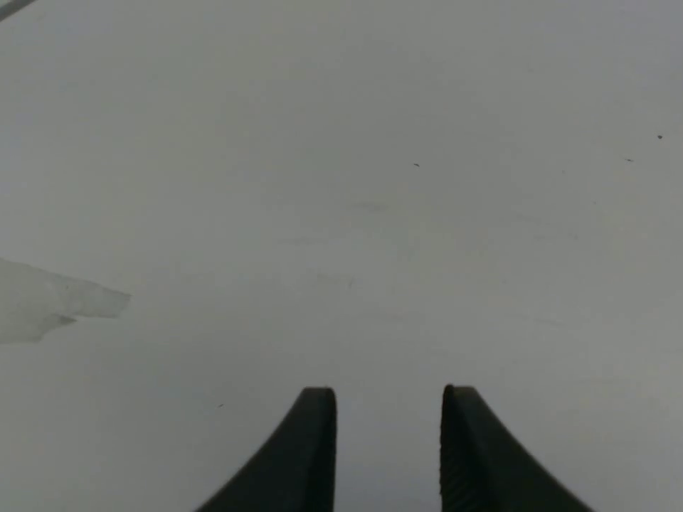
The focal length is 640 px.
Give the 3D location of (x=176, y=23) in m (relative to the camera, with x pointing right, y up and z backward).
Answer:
(-0.102, 0.145, -0.408)

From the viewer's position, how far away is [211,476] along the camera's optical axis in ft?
0.68

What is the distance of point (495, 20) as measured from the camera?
0.49 metres

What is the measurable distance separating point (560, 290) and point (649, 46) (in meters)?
0.32

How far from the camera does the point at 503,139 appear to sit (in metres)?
0.38

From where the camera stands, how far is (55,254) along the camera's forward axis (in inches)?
10.34

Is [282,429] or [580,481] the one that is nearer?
[282,429]

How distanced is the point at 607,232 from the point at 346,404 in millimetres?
177

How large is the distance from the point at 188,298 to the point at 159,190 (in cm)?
6.7

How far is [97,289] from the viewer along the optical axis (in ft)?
0.83

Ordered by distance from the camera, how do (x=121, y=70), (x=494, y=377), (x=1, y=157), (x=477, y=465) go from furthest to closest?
(x=121, y=70)
(x=1, y=157)
(x=494, y=377)
(x=477, y=465)

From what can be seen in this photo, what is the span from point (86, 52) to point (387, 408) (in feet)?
0.88

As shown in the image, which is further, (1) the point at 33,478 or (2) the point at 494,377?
(2) the point at 494,377

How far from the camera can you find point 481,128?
380mm

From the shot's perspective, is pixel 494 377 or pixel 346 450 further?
pixel 494 377

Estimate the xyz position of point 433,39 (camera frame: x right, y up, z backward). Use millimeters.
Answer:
(65, 153, -455)

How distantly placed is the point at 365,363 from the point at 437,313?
43 millimetres

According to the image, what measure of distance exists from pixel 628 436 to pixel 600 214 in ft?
0.45

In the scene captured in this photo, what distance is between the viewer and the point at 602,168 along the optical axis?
0.37 metres

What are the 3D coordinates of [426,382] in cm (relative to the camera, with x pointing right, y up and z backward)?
(3.3, -4.9, -24.4)

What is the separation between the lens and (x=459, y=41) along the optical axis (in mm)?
459

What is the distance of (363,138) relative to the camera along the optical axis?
353mm

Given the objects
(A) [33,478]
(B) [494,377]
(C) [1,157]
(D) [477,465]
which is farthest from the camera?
(C) [1,157]
